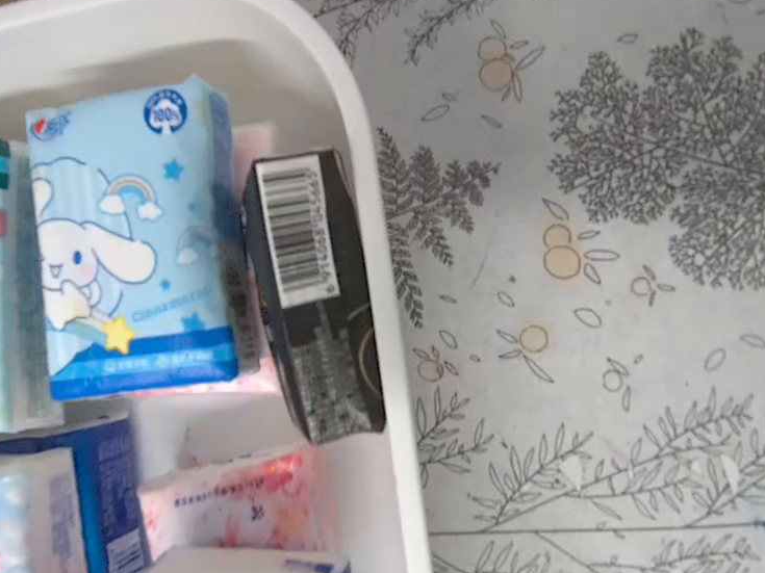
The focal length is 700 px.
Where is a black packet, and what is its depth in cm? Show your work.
Pixel: (303, 237)
Edge pixels: (261, 307), (367, 286)
Apparent size = sqrt((367 - 261)**2 + (307 - 286)**2) = 108 px
Actual size ~ 2.5 cm
Depth = focal length * actual size / apparent size = 700 * 2.5 / 108 = 16.2 cm
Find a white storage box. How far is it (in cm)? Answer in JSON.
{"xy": [150, 29], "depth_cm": 18.5}
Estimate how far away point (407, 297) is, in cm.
22.8
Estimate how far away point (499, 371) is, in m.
0.222
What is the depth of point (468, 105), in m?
0.224
